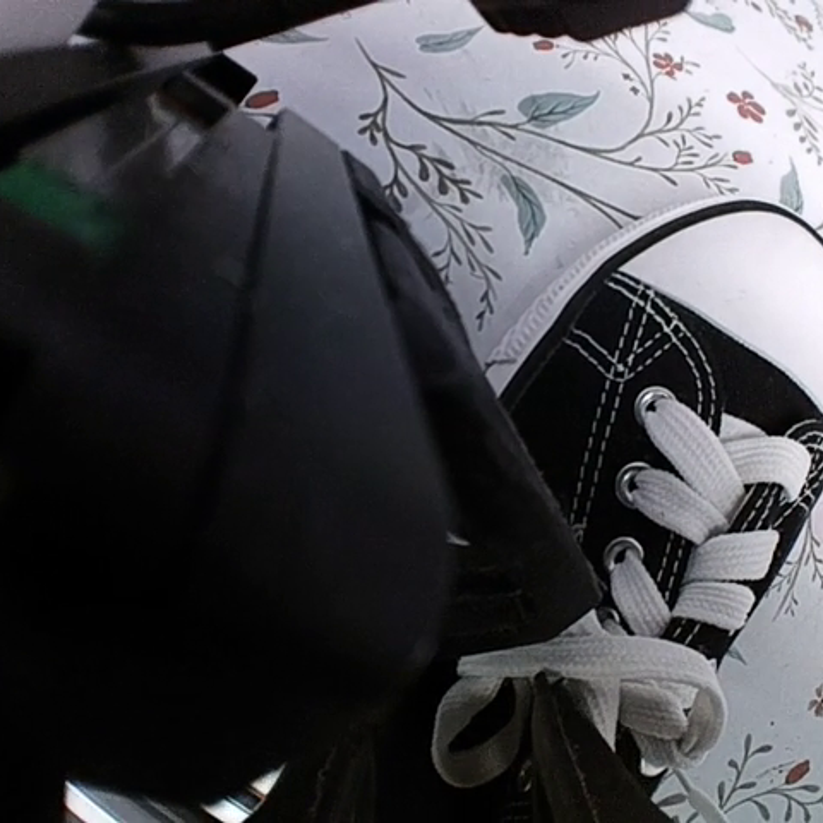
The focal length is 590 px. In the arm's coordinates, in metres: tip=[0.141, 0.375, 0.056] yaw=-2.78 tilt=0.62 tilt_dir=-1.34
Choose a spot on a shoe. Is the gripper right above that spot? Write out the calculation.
Shoe: pixel (672, 381)
Spot straight below the gripper: (450, 700)
Gap right in the image ≈ 0.050 m
Gap up in the image ≈ 0.060 m
Image right, in the arm's axes = (cos(yaw), sin(yaw)) = (cos(-2.78), sin(-2.78)) = (-0.935, -0.354)
Image up, in the arm's axes = (-sin(yaw), cos(yaw)) = (0.354, -0.935)
Move = gap right * image right + gap up * image up = 0.050 * (-0.935, -0.354) + 0.060 * (0.354, -0.935) = (-0.026, -0.074) m
Goal = tip + move = (0.141, 0.375) + (-0.026, -0.074) = (0.115, 0.301) m
Length of the move = sqrt((-0.026)^2 + (-0.074)^2) = 0.078 m
Lined up (within 0.02 m)? 0.078 >= 0.02, so no
